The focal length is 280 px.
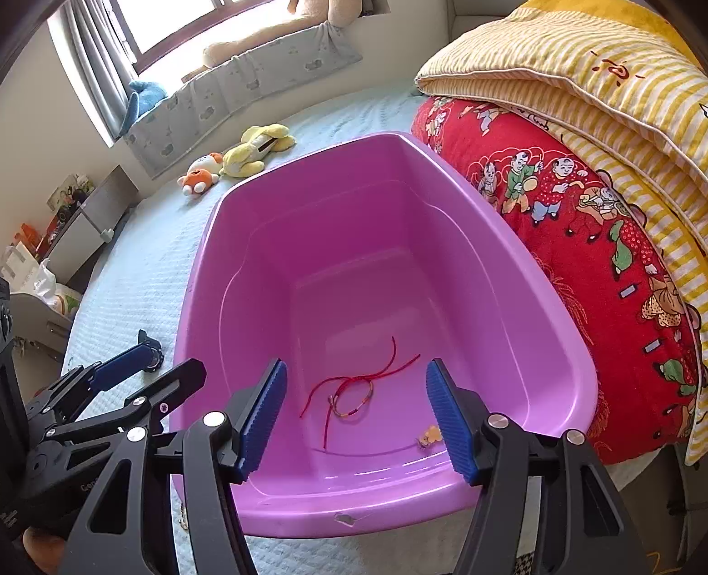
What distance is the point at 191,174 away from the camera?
786 millimetres

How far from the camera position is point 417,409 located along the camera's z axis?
284 millimetres

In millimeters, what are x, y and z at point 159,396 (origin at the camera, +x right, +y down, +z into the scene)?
(-96, 52, 105)

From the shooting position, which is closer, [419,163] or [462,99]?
[419,163]

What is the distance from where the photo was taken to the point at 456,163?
30.8cm

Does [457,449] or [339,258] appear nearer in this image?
[457,449]

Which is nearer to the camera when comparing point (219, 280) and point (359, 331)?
point (219, 280)

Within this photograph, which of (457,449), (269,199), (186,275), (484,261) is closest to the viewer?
(457,449)

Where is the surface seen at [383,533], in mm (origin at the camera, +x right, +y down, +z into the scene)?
(31, 256, 206)

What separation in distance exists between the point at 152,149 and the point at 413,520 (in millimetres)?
1555

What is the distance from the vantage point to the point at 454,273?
0.901ft

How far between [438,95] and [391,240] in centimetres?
27.6

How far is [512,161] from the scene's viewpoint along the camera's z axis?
215 millimetres

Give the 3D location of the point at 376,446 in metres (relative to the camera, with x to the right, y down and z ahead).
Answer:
(0.025, 0.174, 0.271)

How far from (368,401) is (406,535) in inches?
6.57

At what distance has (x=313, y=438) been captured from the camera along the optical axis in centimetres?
29.2

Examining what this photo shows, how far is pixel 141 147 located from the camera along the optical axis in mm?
938

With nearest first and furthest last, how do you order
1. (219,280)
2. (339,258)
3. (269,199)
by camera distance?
(219,280) → (269,199) → (339,258)

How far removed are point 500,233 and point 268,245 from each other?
30.4cm

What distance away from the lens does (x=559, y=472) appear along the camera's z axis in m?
0.05

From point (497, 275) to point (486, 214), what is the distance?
4.4 cm

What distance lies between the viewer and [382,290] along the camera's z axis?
395mm

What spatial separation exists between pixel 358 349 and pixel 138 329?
535 millimetres
